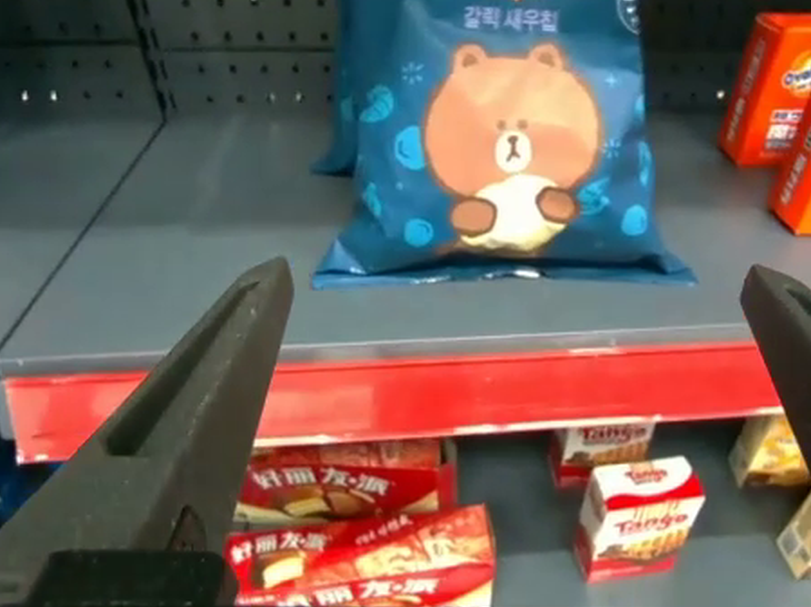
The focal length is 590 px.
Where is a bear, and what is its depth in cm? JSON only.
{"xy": [512, 129], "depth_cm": 27.2}
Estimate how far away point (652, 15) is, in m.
0.464
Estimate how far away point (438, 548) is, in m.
0.497
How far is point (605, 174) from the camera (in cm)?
28.1
